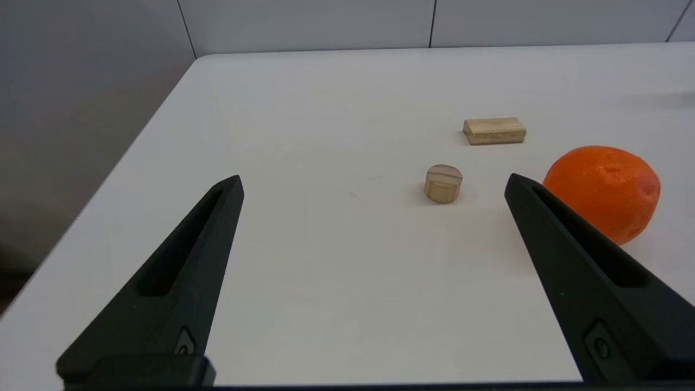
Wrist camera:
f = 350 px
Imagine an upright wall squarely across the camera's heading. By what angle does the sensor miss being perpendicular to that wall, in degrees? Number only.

47

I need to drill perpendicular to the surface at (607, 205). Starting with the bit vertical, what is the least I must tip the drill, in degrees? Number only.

71

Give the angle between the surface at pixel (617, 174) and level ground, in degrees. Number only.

18

